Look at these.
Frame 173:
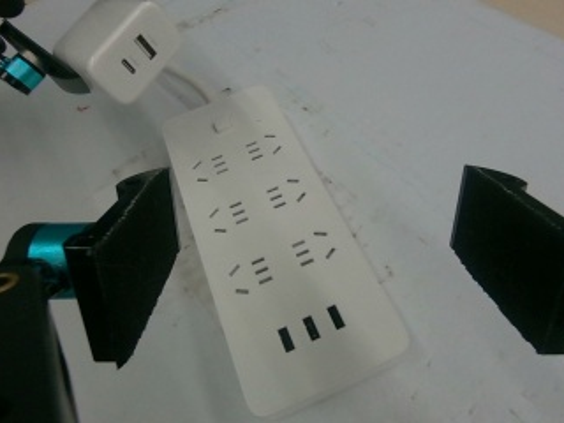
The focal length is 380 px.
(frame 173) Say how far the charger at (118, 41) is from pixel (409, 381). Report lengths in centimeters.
22.6 cm
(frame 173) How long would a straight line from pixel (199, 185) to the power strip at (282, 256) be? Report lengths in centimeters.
7.7 cm
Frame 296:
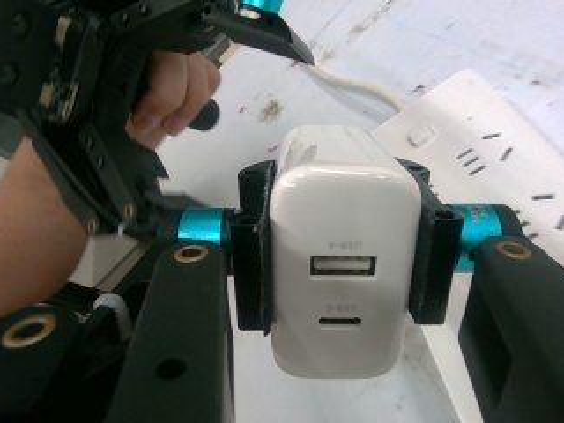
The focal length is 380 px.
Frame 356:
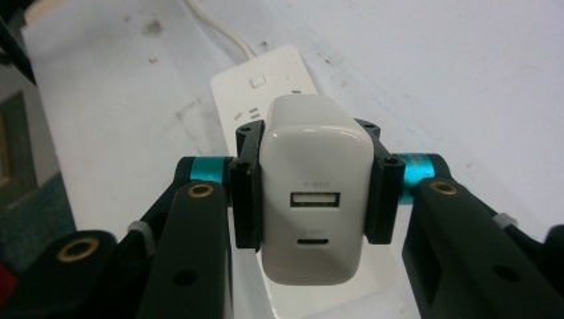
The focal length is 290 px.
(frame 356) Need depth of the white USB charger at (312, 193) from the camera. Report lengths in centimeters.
8.7 cm
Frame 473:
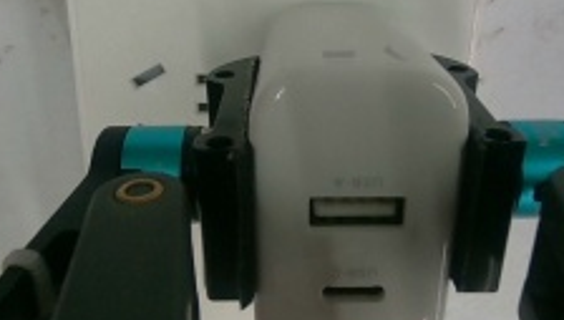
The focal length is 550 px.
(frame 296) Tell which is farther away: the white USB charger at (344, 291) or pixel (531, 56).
pixel (531, 56)
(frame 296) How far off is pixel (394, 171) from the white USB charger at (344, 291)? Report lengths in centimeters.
3.0 cm
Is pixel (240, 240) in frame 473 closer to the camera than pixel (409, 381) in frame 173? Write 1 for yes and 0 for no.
1
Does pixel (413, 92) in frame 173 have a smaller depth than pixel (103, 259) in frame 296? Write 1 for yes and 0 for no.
1
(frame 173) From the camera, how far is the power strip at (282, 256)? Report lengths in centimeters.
21.9 cm
